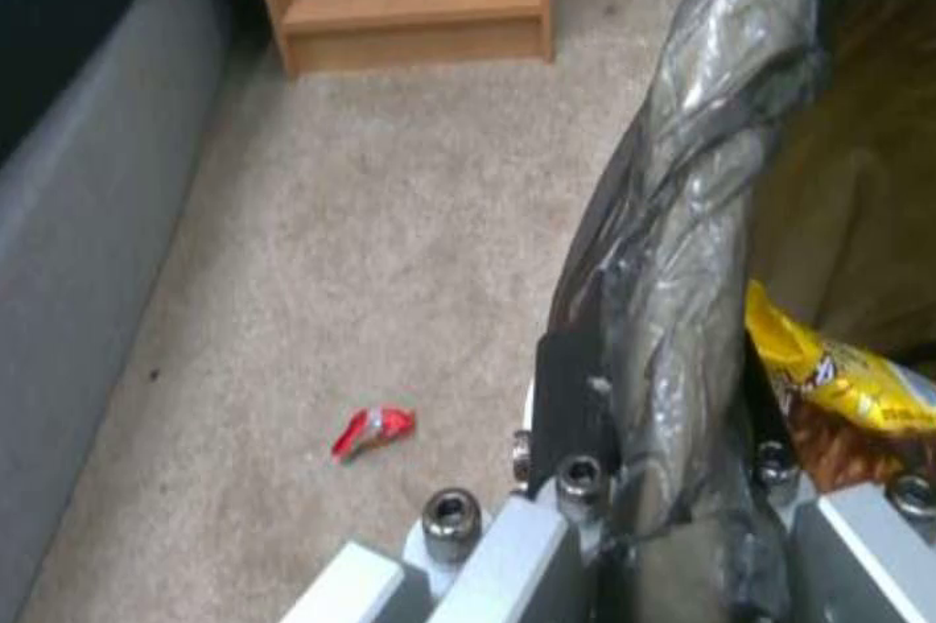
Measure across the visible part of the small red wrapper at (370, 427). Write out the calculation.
True span ≈ 7.4 cm
Endpoints: (334, 442), (412, 411)
Span in the image = √((412 - 334)² + (442 - 411)²) = 84 px
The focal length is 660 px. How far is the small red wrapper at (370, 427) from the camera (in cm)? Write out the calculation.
Distance from the camera = focal length · true span / span in the image = 660 · 7.4 / 84 = 58.1 cm
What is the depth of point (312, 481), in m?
0.586
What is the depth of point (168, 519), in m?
0.565
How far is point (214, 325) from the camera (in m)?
0.690
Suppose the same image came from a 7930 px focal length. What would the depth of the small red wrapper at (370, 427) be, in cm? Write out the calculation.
Distance from the camera = focal length · true span / span in the image = 7930 · 7.4 / 84 = 698.6 cm
